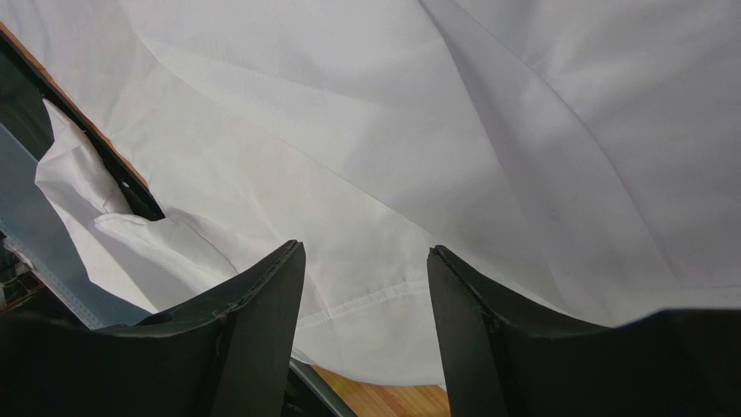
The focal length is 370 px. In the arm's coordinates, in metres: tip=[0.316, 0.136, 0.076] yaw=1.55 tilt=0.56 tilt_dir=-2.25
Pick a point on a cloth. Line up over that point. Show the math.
Cloth: pixel (507, 129)
Where the gripper would land: (419, 182)
Offset right in the image ≈ 0.039 m
Offset up in the image ≈ 0.036 m
Image right, in the arm's axes = (cos(yaw), sin(yaw)) = (cos(1.55), sin(1.55)) = (0.021, 1.000)
Image up, in the arm's axes = (-sin(yaw), cos(yaw)) = (-1.000, 0.021)
Move = offset right × image right + offset up × image up = 0.039 × (0.021, 1.000) + 0.036 × (-1.000, 0.021) = (-0.035, 0.040) m
New position = tip + move = (0.316, 0.136) + (-0.035, 0.040) = (0.281, 0.176) m
Distance to move = √((-0.035)² + 0.040²) = 0.053 m
Lined up to begin with (within 0.02 m)? 0.053 ≥ 0.02, so no
